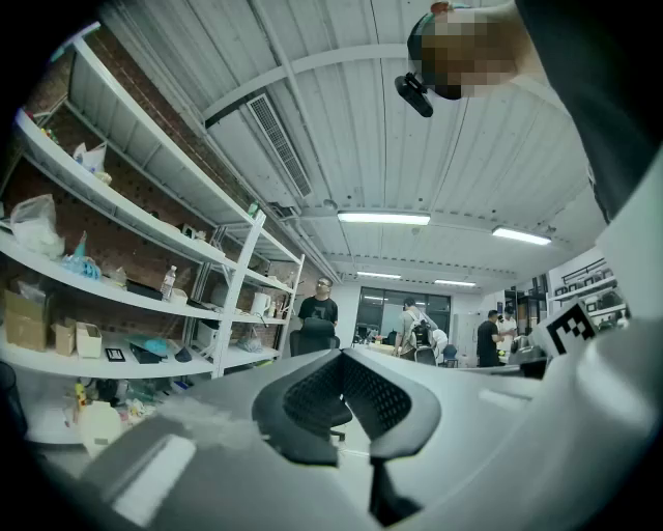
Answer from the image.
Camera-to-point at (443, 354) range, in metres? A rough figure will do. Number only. 3.5
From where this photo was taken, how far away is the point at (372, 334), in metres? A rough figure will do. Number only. 4.8
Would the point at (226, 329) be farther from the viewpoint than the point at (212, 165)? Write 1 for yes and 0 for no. 0
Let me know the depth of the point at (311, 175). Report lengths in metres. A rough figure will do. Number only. 1.9
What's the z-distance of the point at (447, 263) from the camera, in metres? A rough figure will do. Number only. 3.3
